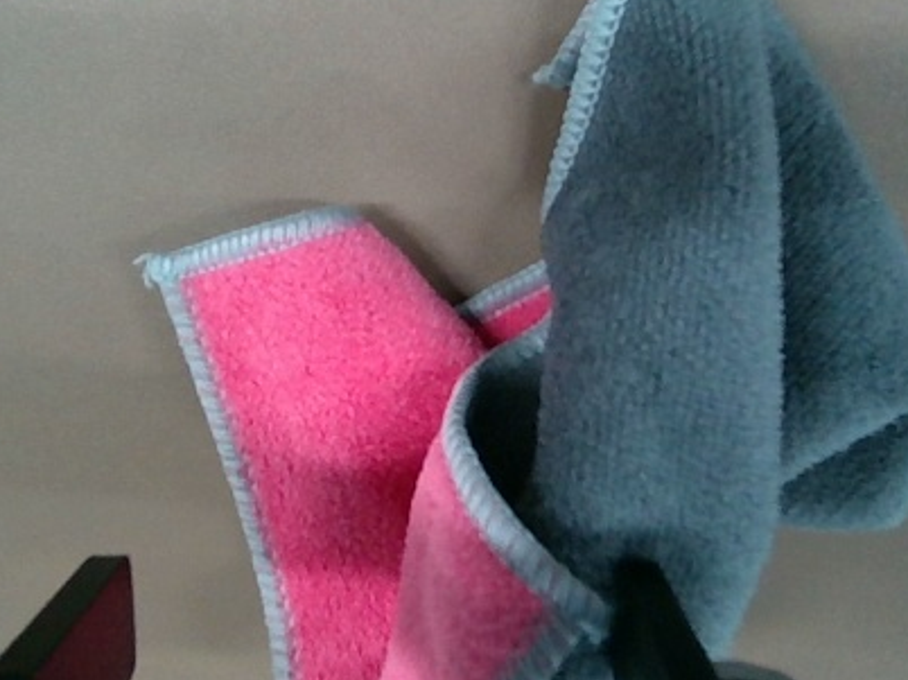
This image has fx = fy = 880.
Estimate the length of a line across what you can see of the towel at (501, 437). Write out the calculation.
Real size ≈ 15.5 cm
Edges: (265, 601), (873, 182)
Apparent size = √((873 - 265)² + (601 - 182)²) = 738 px
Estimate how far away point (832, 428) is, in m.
0.17
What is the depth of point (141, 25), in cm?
18.5
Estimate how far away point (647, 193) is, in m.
0.15
